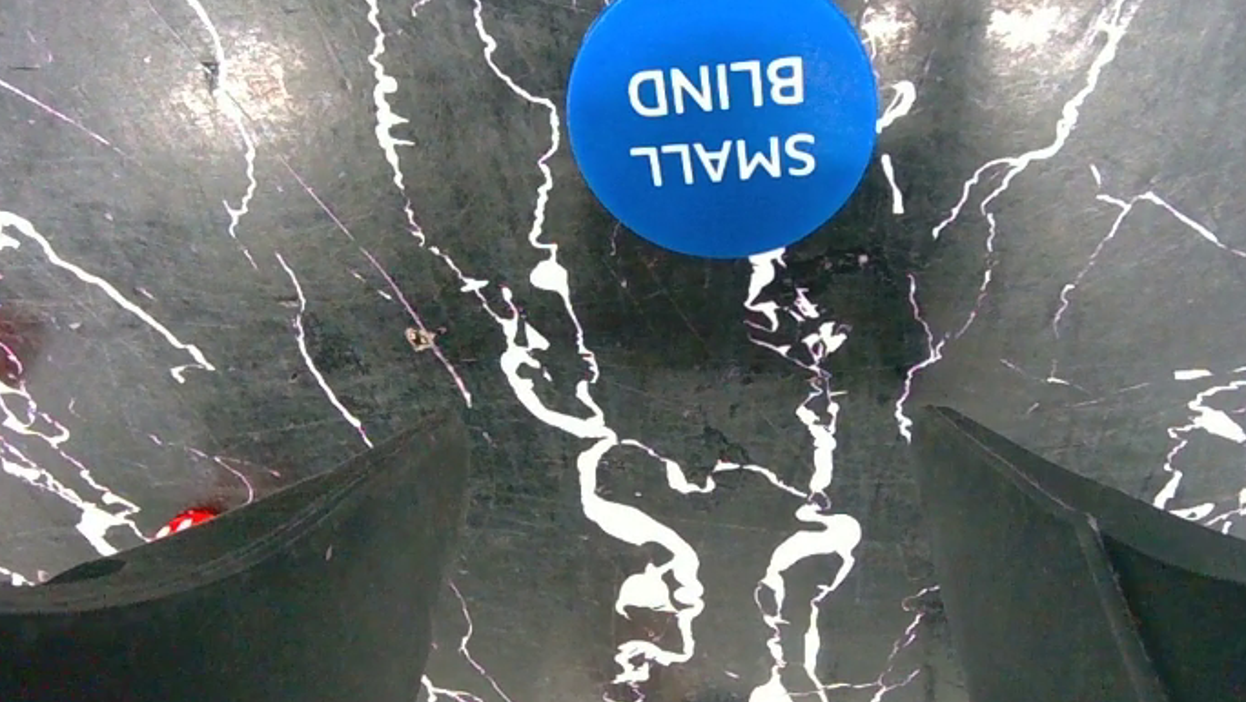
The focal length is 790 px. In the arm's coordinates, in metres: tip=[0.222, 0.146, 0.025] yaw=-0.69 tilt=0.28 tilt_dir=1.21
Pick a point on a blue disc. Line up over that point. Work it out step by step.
Blue disc: at (720, 86)
Spot straight below the gripper: (668, 371)
Gap right in the picture ≈ 0.010 m
Gap up in the picture ≈ 0.060 m
Picture right, in the arm's axes = (cos(yaw), sin(yaw)) = (cos(-0.69), sin(-0.69)) = (0.771, -0.637)
Picture up, in the arm's axes = (-sin(yaw), cos(yaw)) = (0.637, 0.771)
Move = gap right × picture right + gap up × picture up = 0.010 × (0.771, -0.637) + 0.060 × (0.637, 0.771) = (0.046, 0.040) m
Target = tip + move = (0.222, 0.146) + (0.046, 0.040) = (0.268, 0.186) m
Length of the move = √(0.046² + 0.040²) = 0.061 m
Lined up before the move (within 0.02 m)? 0.061 ≥ 0.02, so no
